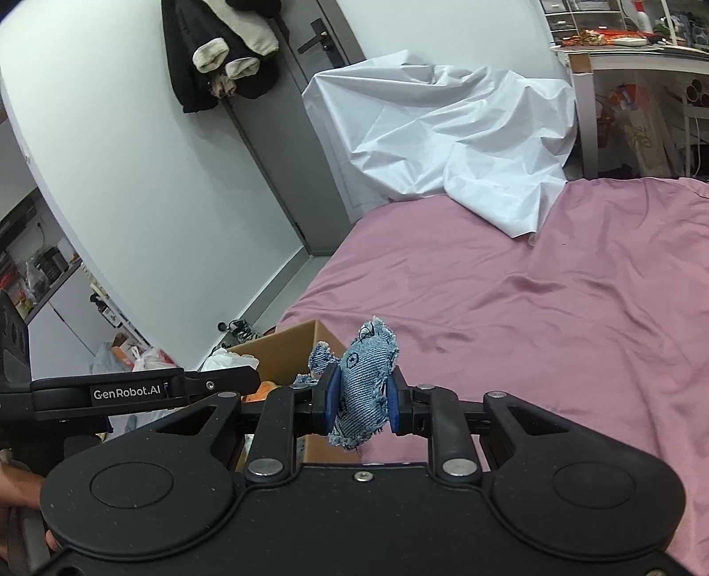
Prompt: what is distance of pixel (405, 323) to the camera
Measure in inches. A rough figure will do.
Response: 16

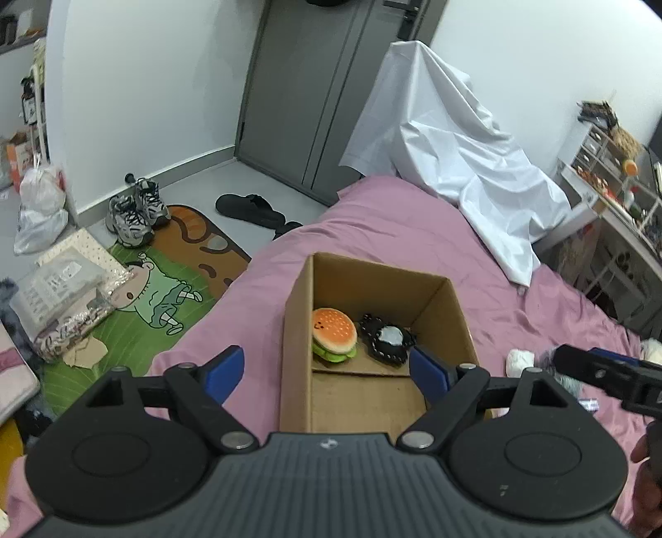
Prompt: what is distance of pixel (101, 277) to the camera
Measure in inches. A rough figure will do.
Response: 29

